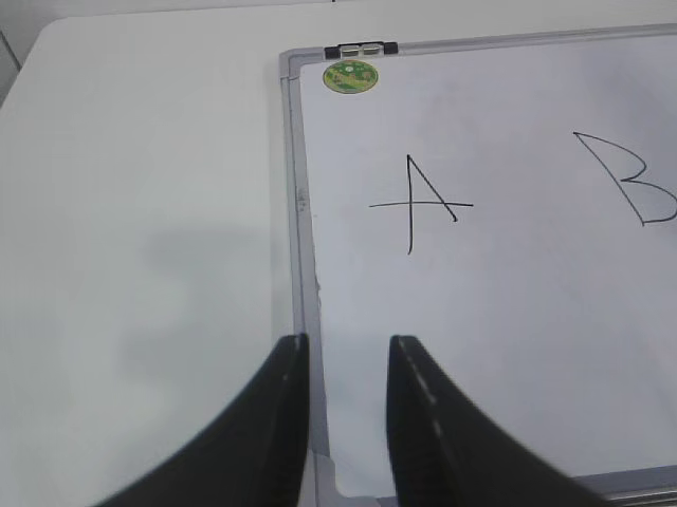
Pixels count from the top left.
How far must the end effector move forward until its tips are level with the thin black stroke at <579, 134> in mm? Answer: 373 mm
Sideways, where's the thin black stroke at <579, 134> compared to the fingertips in mm? Answer: Right by 210 mm
